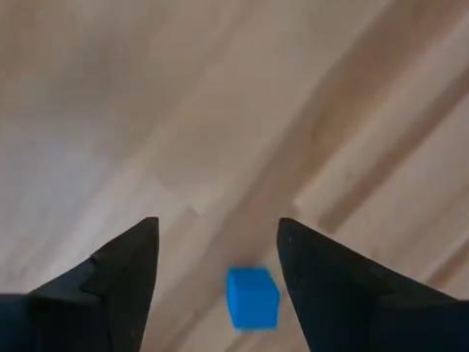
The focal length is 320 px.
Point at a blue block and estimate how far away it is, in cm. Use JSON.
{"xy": [252, 288], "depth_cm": 21.6}
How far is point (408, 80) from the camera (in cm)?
21.7
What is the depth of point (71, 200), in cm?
22.0
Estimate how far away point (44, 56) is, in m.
0.197
